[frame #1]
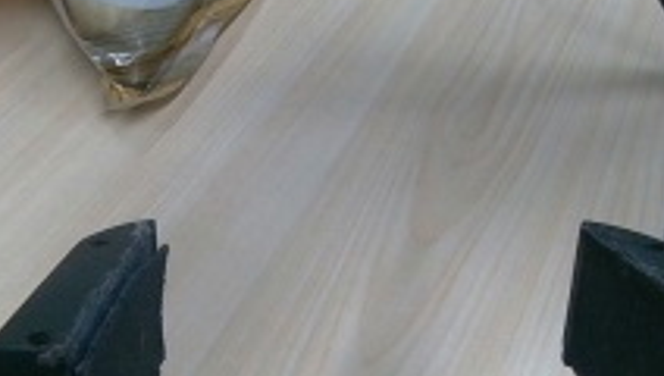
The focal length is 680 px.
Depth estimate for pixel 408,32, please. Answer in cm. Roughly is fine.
Looks like 28cm.
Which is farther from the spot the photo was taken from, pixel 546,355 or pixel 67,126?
Pixel 67,126.
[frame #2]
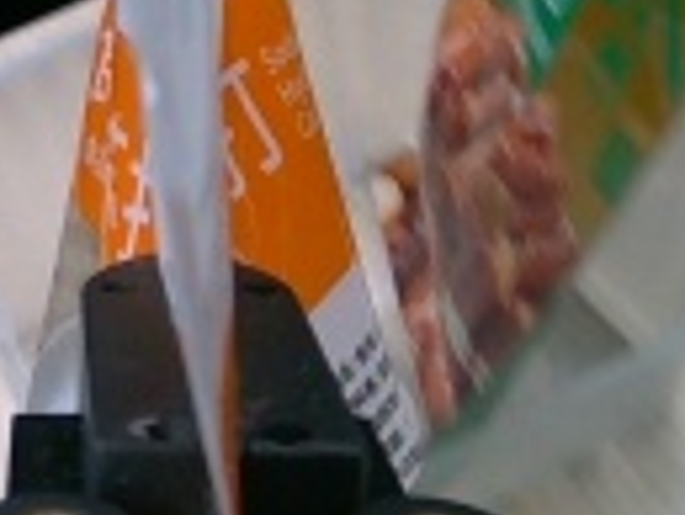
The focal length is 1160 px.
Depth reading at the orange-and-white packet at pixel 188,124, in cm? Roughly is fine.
The orange-and-white packet at pixel 188,124 sits about 9cm away.
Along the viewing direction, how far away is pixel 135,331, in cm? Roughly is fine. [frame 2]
The depth is 9cm.
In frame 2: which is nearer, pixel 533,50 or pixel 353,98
pixel 533,50
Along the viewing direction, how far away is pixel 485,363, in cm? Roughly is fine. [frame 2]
About 27cm from the camera.
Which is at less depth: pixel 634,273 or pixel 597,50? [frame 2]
Looks like pixel 597,50.
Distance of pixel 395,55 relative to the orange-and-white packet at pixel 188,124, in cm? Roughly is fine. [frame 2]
About 29cm apart.
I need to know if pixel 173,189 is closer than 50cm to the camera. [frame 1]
Yes
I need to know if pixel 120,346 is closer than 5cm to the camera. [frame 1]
No
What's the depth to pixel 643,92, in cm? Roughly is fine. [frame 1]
It's about 27cm away.
